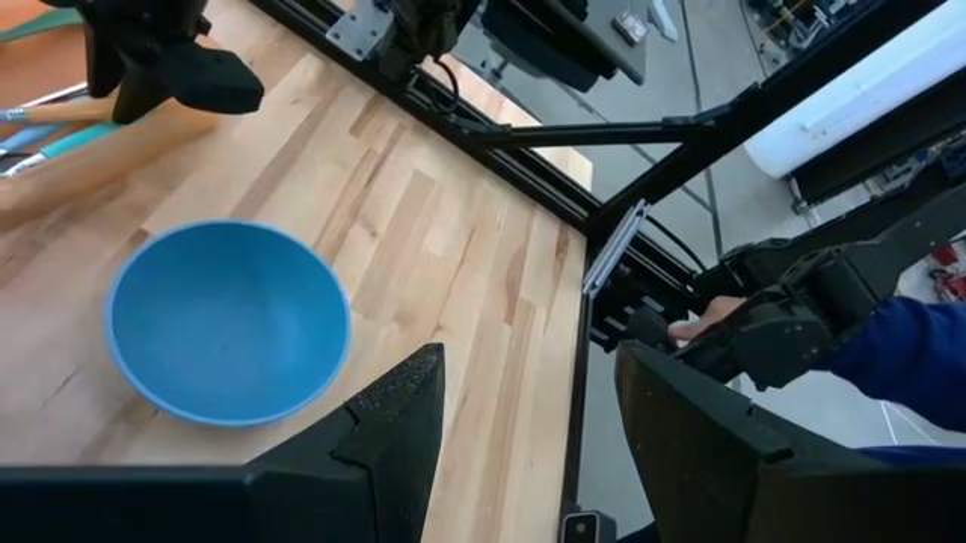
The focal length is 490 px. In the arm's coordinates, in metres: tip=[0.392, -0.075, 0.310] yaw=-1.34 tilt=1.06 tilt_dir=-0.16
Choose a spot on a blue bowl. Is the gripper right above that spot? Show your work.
Blue bowl: at (227, 315)
Going straight down, the gripper lands at: (237, 520)
Error right in the picture ≈ -0.048 m
Error up in the picture ≈ 0.140 m
Picture right, in the arm's axes = (cos(yaw), sin(yaw)) = (cos(-1.34), sin(-1.34)) = (0.229, -0.973)
Picture up, in the arm's axes = (-sin(yaw), cos(yaw)) = (0.973, 0.229)
Move = error right × picture right + error up × picture up = -0.048 × (0.229, -0.973) + 0.140 × (0.973, 0.229) = (0.125, 0.079) m
Target = tip + move = (0.392, -0.075) + (0.125, 0.079) = (0.517, 0.004) m
Distance to move = √(0.125² + 0.079²) = 0.148 m
Lined up (within 0.02 m)? 0.148 ≥ 0.02, so no
